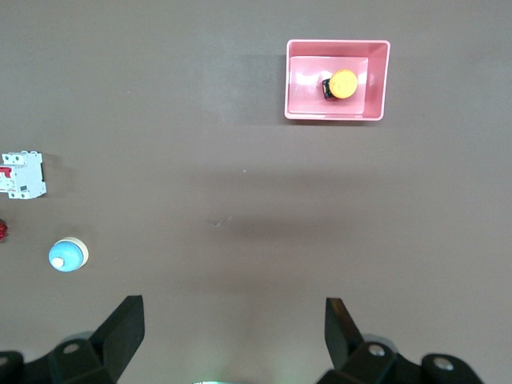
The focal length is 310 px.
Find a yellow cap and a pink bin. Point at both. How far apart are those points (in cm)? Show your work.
Yellow cap: at (344, 80), depth ≈ 42.9 cm
Pink bin: at (314, 60), depth ≈ 49.6 cm
Difference in the image plane ≈ 6.4 cm
Depth difference = 49.6 - 42.9 = 6.7 cm
Total distance = √(difference in the image plane² + depth difference²) = √(6.4² + 6.7²) = 9.3 cm
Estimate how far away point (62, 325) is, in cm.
63.4
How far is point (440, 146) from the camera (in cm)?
52.5
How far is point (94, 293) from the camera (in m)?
0.614
